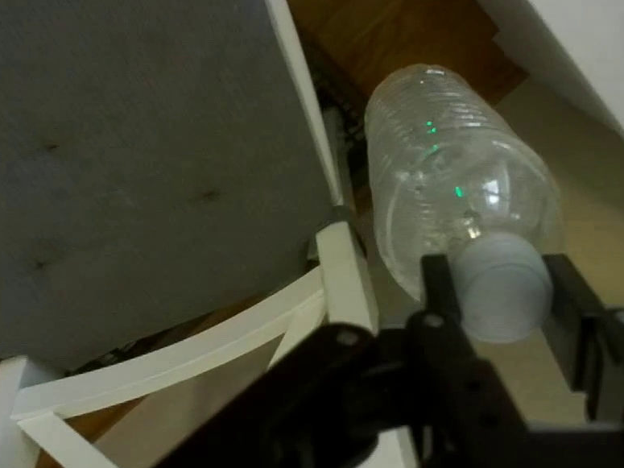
Estimate the distance between the camera and pixel (x=77, y=275).
(A) 57.2 cm (B) 97.2 cm
Answer:
A
From the camera's point of view, is pixel (x=340, y=279) more than 20 cm away?
(A) No (B) Yes
Answer:
B
Work out how far pixel (x=600, y=366) is from the camera's viewpoint.
(A) 11.8 cm (B) 18.3 cm (C) 7.7 cm
Answer:
A
what is distance of pixel (x=179, y=115) to the camera
(A) 159.7 cm (B) 49.5 cm (C) 286.9 cm (D) 88.9 cm
Answer:
B
Camera-to-pixel (x=55, y=18) range?
(A) 45.6 cm (B) 89.8 cm
Answer:
A
Check whether the distance from the camera to pixel (x=529, y=18) is below 43 cm.
(A) No (B) Yes
Answer:
B
Is distance camera to pixel (x=202, y=319) smaller than 33 cm?
(A) No (B) Yes
Answer:
A
